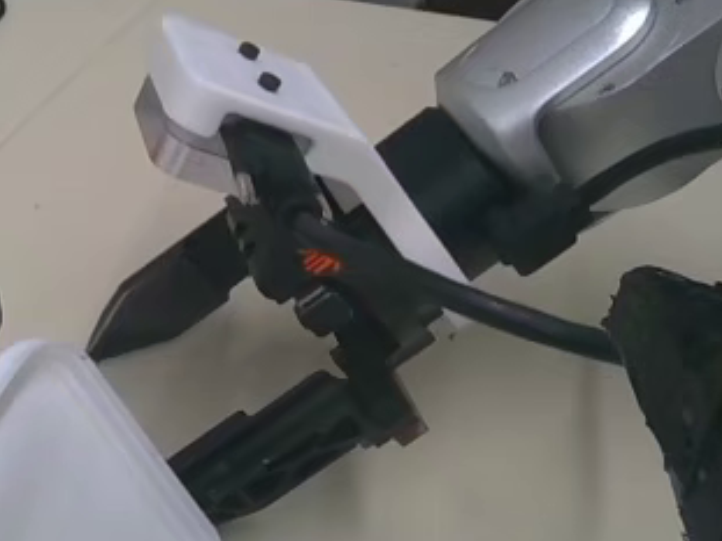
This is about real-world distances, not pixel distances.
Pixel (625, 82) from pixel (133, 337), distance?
Somewhere around 6.8 inches.

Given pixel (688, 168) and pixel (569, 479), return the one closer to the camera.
Pixel (688, 168).

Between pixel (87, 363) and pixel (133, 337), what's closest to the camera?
Pixel (87, 363) is the nearer one.

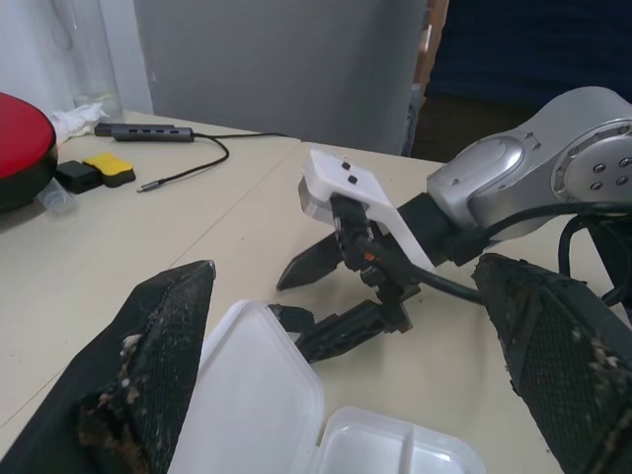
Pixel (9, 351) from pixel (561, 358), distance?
Somewhere around 13.2 inches.

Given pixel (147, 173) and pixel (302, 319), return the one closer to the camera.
Pixel (302, 319).

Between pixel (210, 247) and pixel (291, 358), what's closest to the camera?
Pixel (291, 358) is the nearer one.

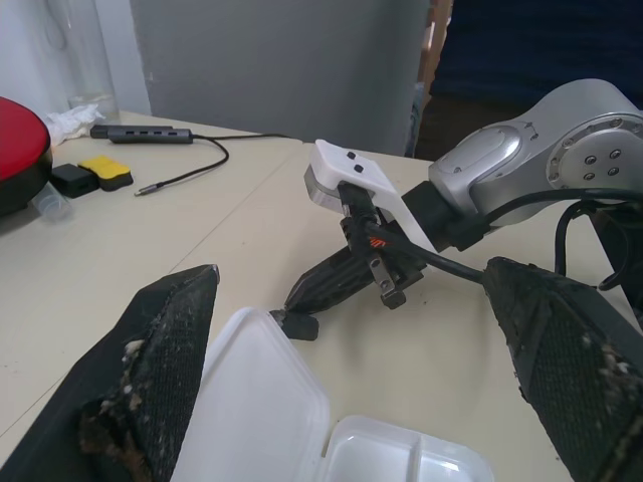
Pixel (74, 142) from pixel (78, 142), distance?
Somewhere around 0.2 inches.

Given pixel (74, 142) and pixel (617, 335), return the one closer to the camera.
Pixel (617, 335).

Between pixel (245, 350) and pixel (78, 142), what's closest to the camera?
Pixel (245, 350) is the nearer one.

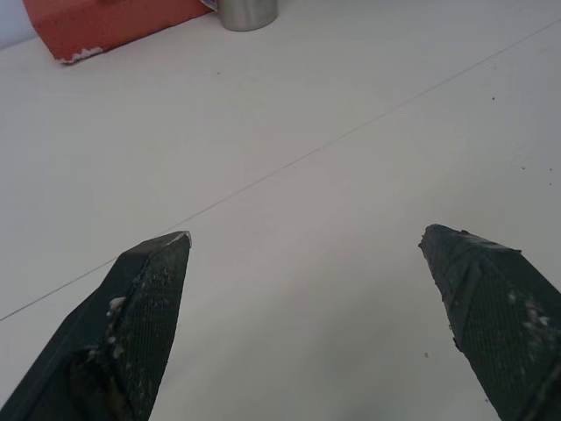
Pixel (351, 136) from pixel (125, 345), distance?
Somewhere around 9.3 inches.

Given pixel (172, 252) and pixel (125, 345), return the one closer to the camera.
Pixel (125, 345).

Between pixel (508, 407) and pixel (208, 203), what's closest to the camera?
Pixel (508, 407) is the nearer one.

